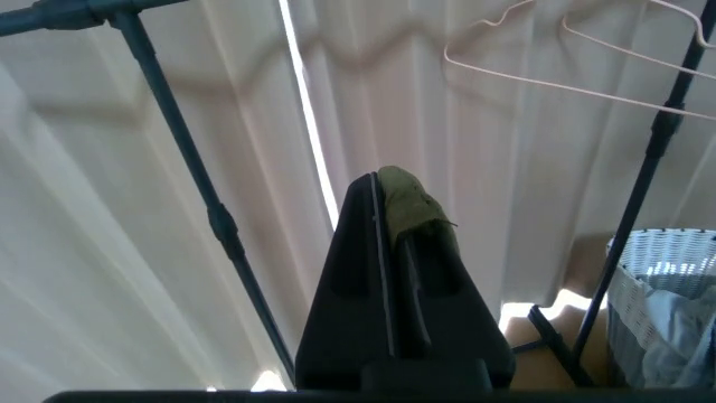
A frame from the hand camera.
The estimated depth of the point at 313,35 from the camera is 54.2 centimetres.
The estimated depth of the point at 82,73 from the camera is 54.1 centimetres.
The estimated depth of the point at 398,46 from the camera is 60.1 centimetres.
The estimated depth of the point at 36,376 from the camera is 93.4 centimetres.
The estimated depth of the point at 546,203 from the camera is 91.2 centimetres.
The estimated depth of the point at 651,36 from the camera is 69.6 centimetres.
